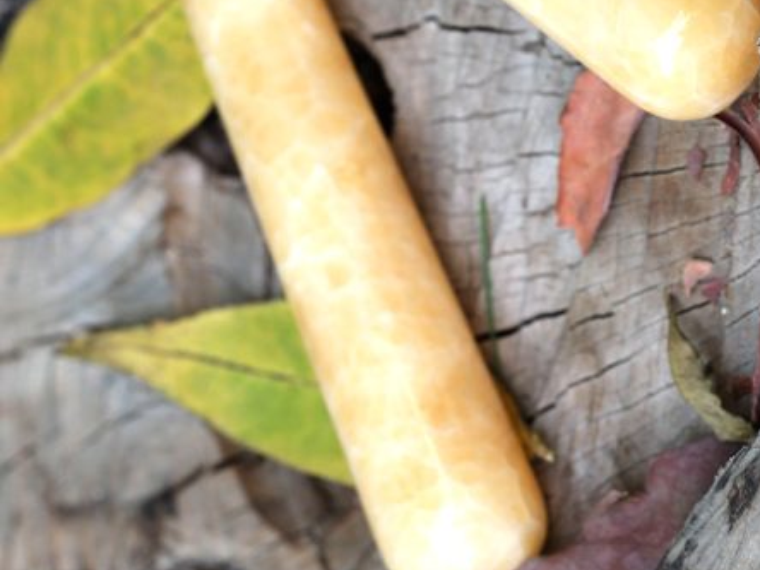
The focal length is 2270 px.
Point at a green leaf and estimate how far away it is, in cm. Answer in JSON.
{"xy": [233, 380], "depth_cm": 47.6}
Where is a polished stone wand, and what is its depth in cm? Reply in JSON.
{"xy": [338, 216], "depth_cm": 44.1}
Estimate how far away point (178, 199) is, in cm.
49.8
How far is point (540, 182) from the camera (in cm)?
44.3
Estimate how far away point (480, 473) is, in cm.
42.5
